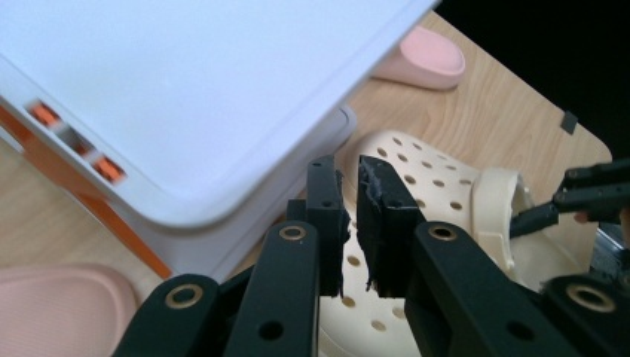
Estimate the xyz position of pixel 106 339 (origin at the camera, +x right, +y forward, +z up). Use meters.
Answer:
(-0.140, 0.214, -0.108)

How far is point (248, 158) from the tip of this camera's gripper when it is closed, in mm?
34

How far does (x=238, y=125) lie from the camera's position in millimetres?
118

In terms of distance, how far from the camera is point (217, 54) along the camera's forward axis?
0.130 m

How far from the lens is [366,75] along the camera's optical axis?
14.9cm

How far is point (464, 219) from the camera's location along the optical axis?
0.244 meters

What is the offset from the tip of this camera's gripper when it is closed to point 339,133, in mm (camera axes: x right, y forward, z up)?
(15, 223, 49)

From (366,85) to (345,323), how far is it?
0.284m

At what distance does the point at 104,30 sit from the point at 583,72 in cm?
69.4

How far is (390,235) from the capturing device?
0.074 metres

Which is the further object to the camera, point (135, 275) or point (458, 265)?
point (135, 275)

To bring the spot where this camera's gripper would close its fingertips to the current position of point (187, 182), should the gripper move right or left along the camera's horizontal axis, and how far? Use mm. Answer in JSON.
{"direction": "left", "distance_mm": 50}

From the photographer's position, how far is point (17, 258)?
0.221 m

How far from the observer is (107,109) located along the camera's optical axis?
10.6 cm

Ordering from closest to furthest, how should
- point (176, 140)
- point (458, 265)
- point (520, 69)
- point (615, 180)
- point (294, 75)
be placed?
point (458, 265) → point (176, 140) → point (294, 75) → point (615, 180) → point (520, 69)

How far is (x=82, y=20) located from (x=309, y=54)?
0.088 metres

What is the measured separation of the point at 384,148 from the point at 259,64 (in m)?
0.161

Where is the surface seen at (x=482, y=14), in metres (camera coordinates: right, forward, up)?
(0.322, 0.618, 0.318)

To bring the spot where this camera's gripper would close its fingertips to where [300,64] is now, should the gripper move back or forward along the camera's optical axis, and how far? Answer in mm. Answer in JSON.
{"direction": "forward", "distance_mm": 28}

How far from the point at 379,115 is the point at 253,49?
26.3 cm

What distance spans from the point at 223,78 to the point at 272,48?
28mm

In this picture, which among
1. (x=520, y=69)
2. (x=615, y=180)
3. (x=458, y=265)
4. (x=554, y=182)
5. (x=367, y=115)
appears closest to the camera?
(x=458, y=265)

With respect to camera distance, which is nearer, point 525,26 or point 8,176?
point 8,176

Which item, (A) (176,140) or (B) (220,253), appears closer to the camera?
(A) (176,140)

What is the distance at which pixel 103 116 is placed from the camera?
10.5 cm

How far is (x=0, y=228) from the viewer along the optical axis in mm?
226

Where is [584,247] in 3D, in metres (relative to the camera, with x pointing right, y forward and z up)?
(0.317, 0.376, -0.081)
